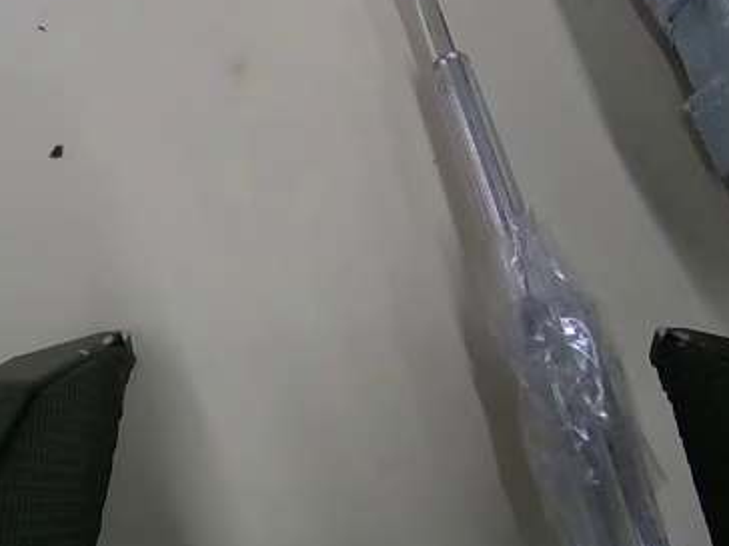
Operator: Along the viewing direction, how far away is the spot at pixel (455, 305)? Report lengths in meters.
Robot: 0.112 m
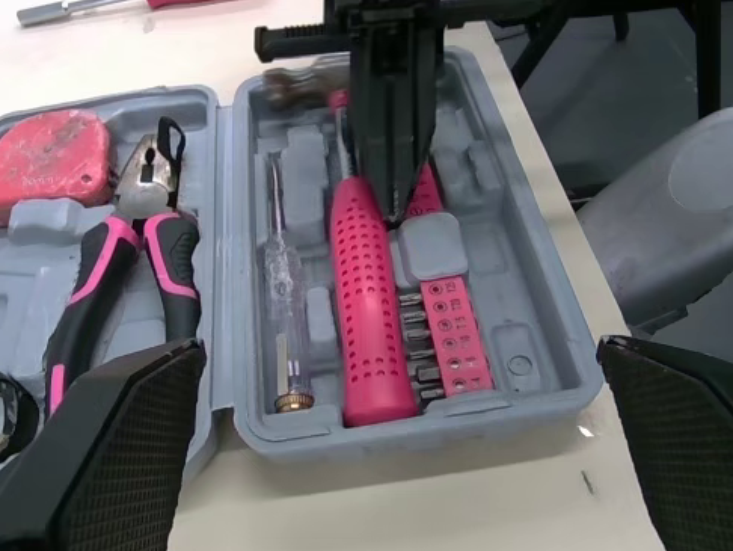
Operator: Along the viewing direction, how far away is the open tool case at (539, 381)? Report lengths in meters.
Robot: 0.199 m
